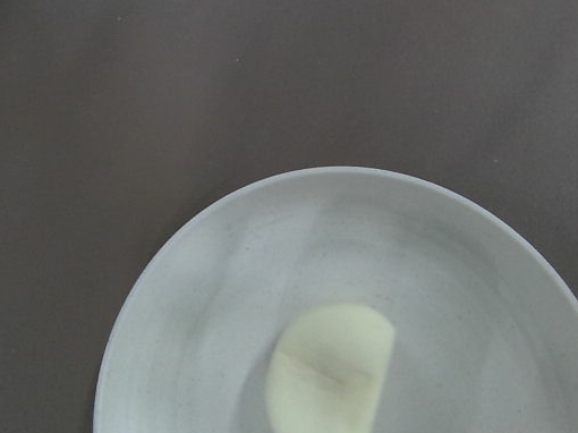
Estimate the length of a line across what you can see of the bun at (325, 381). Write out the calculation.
Physical span ≈ 4.9 cm
Edge pixels: (267, 367), (380, 395)
Span in pixels = √((380 − 267)² + (395 − 367)²) = 116 px
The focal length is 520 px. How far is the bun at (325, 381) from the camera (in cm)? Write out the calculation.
Depth = focal length × physical span / span in pixels = 520 × 4.9 / 116 = 22.0 cm
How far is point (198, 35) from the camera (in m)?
0.286
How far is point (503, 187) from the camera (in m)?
0.231
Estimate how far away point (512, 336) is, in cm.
20.6
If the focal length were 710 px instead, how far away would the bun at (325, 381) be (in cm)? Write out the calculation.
Depth = focal length × physical span / span in pixels = 710 × 4.9 / 116 = 30.0 cm
